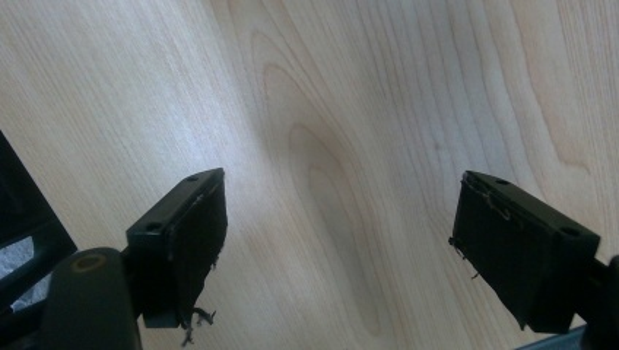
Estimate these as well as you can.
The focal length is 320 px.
Distance of pixel (581,85) from the lens?
A. 15.2cm B. 32.0cm
Answer: A
How far is pixel (164,124) from where the picture was taken?
A. 7.7cm B. 14.6cm C. 4.0cm
Answer: B
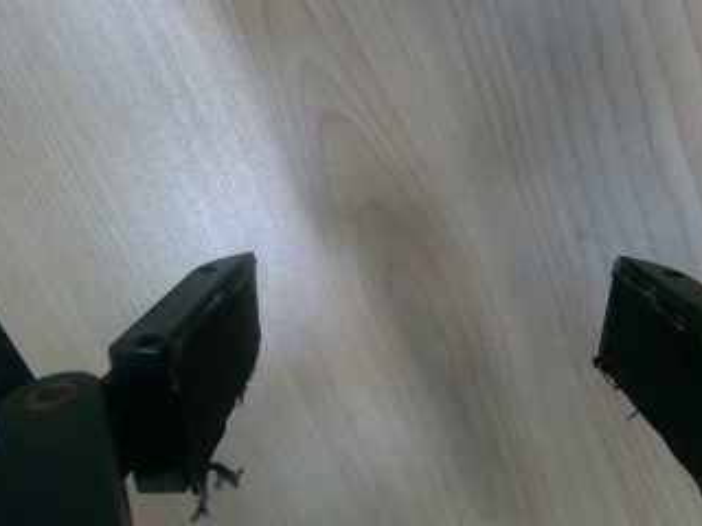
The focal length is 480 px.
Distance of pixel (323,432) from the lens?
A. 92.1cm B. 16.8cm C. 52.2cm D. 29.6cm
Answer: B
How far is pixel (659,253) from where the picture was taken?
A. 15.1cm B. 29.1cm
Answer: A
